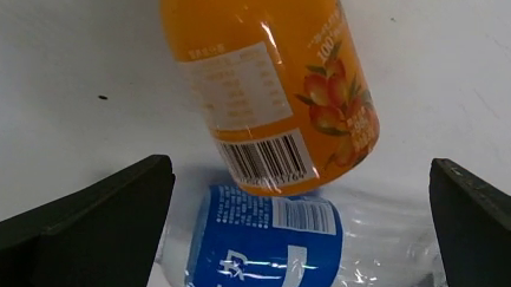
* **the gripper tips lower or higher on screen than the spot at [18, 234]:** Higher.
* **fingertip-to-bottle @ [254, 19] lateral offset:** Left: 0.5 inches.
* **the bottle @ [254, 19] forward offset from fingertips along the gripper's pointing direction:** 1.1 inches.
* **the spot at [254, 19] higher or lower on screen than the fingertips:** Higher.
